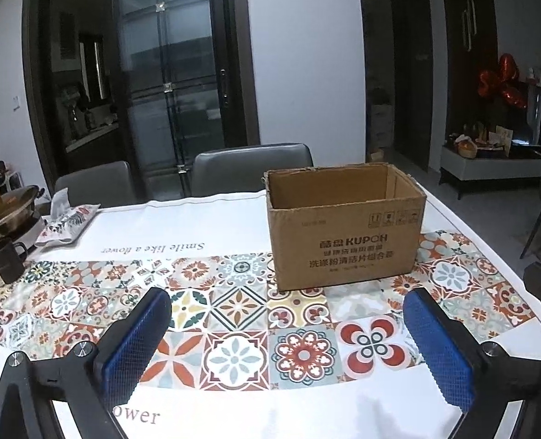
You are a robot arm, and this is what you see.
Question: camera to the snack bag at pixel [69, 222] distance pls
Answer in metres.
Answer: 0.639 m

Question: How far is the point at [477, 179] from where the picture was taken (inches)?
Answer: 78.7 in

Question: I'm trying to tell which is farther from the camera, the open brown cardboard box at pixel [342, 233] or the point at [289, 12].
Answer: The point at [289, 12]

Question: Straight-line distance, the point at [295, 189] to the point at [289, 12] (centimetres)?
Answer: 118.9 cm

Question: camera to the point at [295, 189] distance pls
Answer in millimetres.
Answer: 508 mm

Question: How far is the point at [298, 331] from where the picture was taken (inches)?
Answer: 14.7 in

